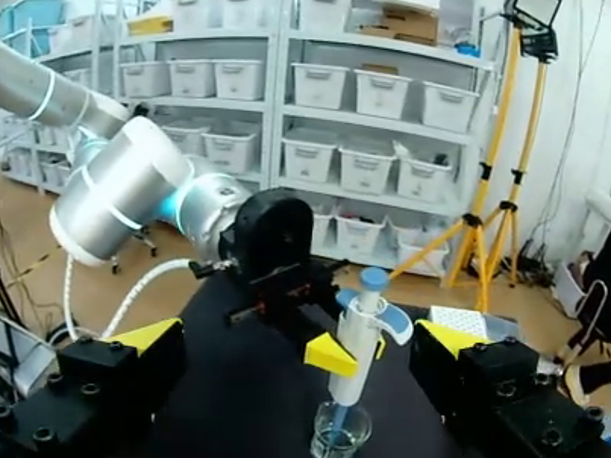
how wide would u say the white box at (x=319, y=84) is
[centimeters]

25 centimeters

